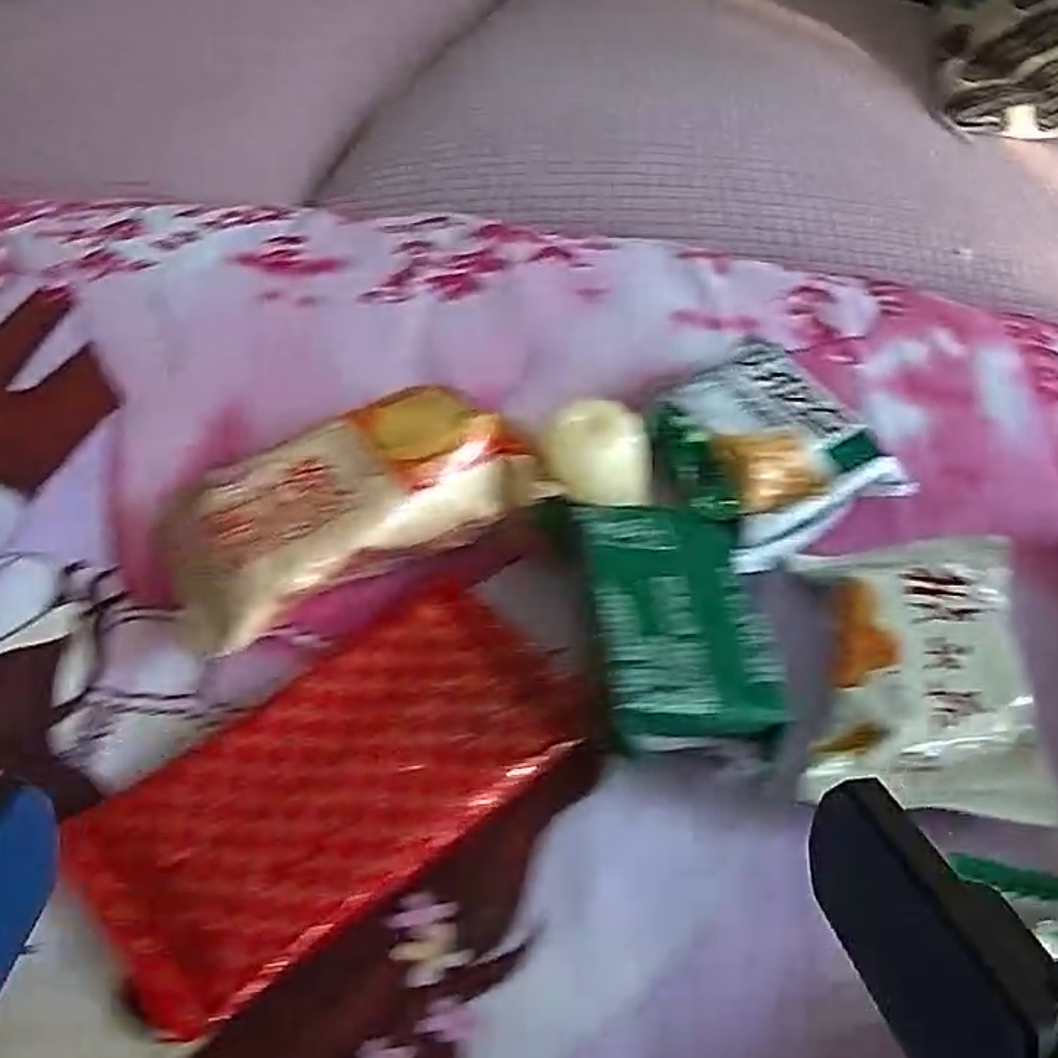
Question: Picture-wise, is the green-white packet near (769, 436) up or down from the green packet near (674, 634)?
(A) up
(B) down
Answer: (A) up

Question: Using the green packet near (674, 634) as the anchor, say whether the red patterned packet near (316, 813) is right or left of it in the image.
(A) right
(B) left
Answer: (B) left

Question: To place the white packet near (932, 678) at the horizontal centre of the image, should we move it left or right?
(A) right
(B) left
Answer: (B) left

Question: To place the orange-cream packet near (344, 520) at the white packet near (932, 678), which direction across the image would it travel, left or right?
(A) right
(B) left
Answer: (A) right

Question: If you use the orange-cream packet near (344, 520) as a reference, is the green-white packet near (769, 436) on the left or the right in the photo?
(A) left
(B) right
Answer: (B) right

